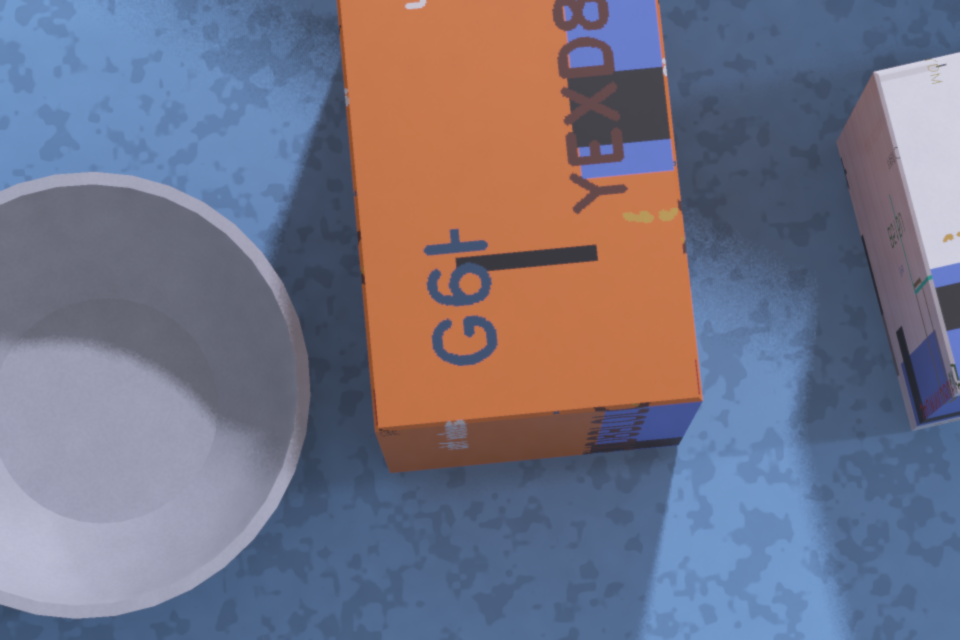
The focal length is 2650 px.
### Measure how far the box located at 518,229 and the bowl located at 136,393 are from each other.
12.2 centimeters

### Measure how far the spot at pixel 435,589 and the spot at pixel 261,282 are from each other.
8.6 centimeters

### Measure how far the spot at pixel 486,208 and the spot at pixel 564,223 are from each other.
1.7 centimeters

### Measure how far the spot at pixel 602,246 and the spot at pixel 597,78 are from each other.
3.7 centimeters

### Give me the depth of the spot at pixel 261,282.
62.1 centimeters

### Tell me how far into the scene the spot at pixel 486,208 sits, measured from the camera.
57.3 centimeters

